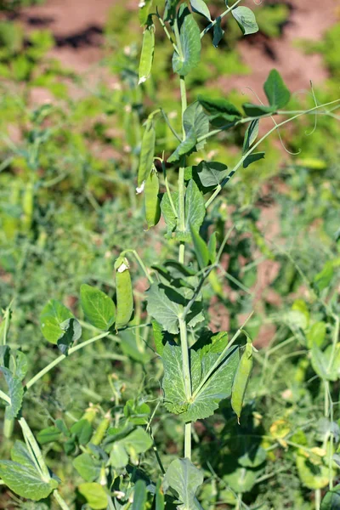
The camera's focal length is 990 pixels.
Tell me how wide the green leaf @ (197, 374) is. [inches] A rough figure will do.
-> 2 inches
